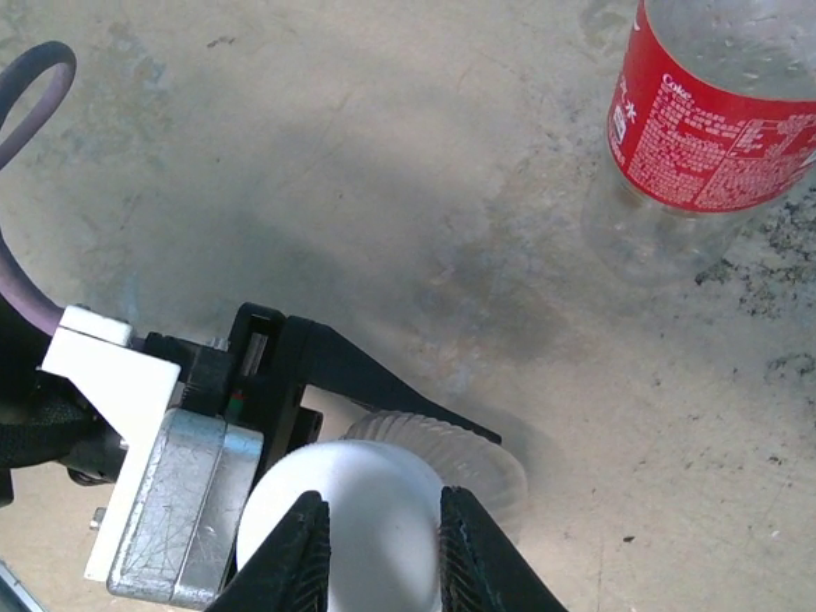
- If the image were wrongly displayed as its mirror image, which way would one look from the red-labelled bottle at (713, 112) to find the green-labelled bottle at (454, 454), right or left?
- right
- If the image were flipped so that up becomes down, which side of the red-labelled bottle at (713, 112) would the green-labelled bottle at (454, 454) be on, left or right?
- left
